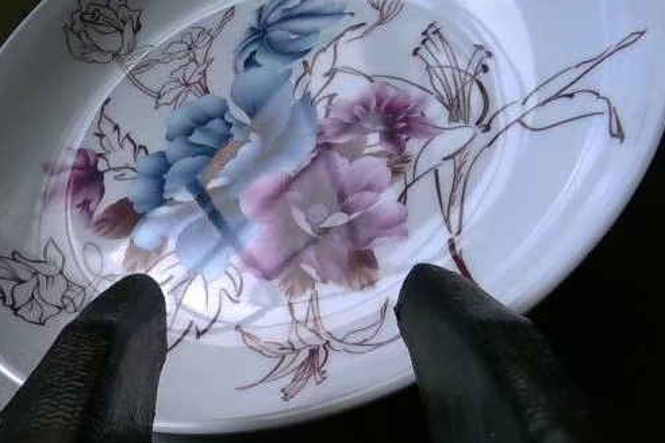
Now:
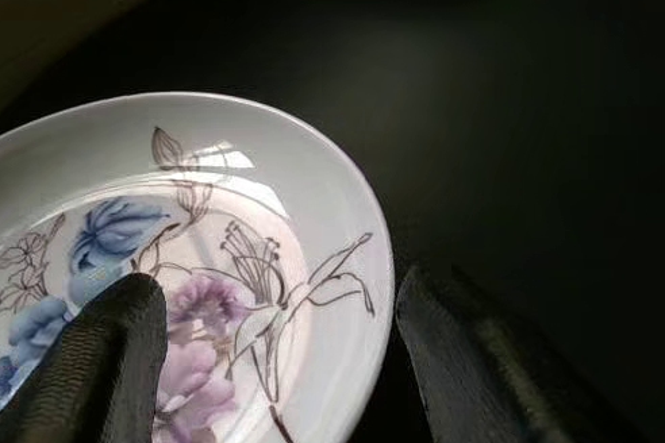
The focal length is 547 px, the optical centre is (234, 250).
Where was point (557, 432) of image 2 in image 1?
on the gripper
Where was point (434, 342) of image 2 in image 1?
on the gripper
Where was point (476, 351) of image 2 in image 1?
on the gripper
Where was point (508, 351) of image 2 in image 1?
on the gripper
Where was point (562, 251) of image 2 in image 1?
out of view
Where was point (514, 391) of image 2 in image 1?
on the gripper
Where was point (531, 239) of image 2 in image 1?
out of view
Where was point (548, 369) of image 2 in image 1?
on the gripper
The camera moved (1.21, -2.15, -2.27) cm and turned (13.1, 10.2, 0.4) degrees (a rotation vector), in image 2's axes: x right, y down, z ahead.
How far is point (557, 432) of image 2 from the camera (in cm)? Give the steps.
Same point in image 1: it moves with the camera, so can't triangulate
Estimated depth ≈ 6.0 cm
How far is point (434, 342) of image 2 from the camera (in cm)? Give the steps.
Same point in image 1: it moves with the camera, so can't triangulate
Estimated depth ≈ 8.9 cm
